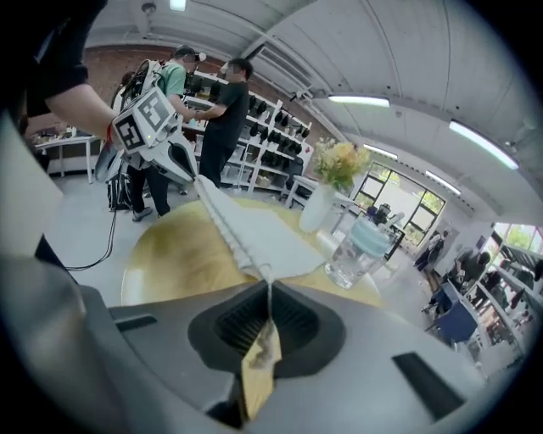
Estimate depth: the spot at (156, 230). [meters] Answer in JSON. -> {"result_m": 0.208}
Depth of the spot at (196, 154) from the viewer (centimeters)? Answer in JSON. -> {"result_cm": 183.6}
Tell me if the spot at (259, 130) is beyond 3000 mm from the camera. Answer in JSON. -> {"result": false}
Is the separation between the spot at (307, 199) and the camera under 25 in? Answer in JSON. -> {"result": false}
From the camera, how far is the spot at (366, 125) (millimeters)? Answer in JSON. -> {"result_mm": 2781}
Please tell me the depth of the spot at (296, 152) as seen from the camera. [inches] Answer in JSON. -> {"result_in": 115.7}
